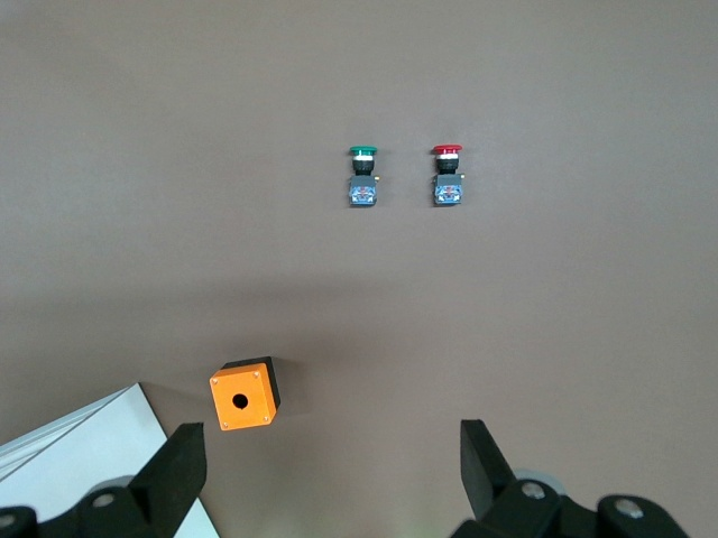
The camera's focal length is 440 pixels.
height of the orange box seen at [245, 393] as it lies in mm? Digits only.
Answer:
63
